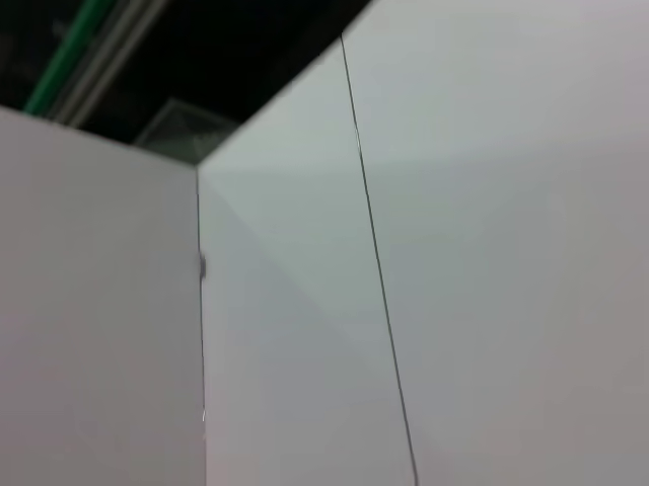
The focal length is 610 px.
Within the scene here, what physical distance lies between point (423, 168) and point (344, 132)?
0.572 ft

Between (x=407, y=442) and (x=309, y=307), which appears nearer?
(x=407, y=442)

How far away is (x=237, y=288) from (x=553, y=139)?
0.563m

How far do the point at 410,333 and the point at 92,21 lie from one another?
2275 mm

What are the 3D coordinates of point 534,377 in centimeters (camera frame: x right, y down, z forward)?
(18.2, 11.9, 55.4)

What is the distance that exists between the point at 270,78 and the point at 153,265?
2246mm

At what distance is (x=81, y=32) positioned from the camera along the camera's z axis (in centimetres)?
250.9

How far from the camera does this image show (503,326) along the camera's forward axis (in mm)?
589

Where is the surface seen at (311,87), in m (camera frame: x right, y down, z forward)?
(-0.029, -0.239, 0.932)

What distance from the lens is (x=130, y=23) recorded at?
7.779 ft

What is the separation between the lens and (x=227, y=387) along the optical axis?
0.949m

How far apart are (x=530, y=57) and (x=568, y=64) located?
0.152 feet

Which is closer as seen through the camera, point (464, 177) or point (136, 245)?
point (464, 177)

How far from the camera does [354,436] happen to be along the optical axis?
0.714 metres

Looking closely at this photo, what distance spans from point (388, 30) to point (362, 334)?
401mm

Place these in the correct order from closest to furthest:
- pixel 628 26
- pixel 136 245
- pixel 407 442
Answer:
pixel 628 26 → pixel 407 442 → pixel 136 245

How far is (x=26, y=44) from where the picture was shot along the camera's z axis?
2.676 meters

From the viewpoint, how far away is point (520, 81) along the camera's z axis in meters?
0.632

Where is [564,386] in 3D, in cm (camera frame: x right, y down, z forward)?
(20.0, 12.1, 53.1)

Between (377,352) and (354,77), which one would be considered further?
(354,77)

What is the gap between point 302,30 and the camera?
9.408ft

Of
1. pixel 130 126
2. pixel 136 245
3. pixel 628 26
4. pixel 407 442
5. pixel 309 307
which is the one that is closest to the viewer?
pixel 628 26

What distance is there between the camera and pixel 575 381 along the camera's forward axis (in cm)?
52.5
